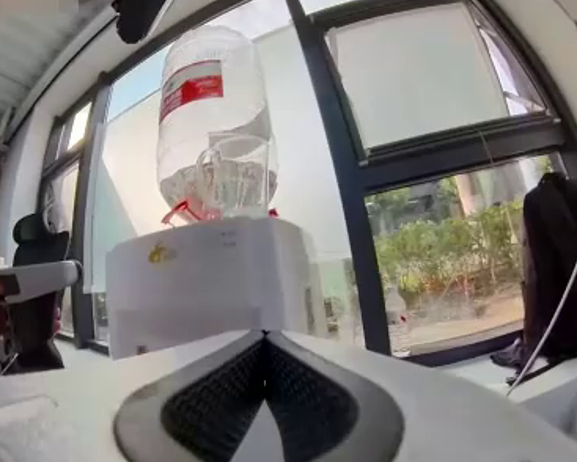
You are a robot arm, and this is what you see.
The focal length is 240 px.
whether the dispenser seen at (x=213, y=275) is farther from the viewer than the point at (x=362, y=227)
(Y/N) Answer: N
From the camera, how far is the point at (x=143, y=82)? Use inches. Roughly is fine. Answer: 52 in
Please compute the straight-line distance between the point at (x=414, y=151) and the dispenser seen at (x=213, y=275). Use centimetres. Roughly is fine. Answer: 74 cm
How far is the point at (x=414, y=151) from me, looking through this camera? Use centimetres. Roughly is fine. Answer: 71 cm
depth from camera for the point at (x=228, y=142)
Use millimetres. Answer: 351 mm
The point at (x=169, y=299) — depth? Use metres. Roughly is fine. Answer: 0.27 m
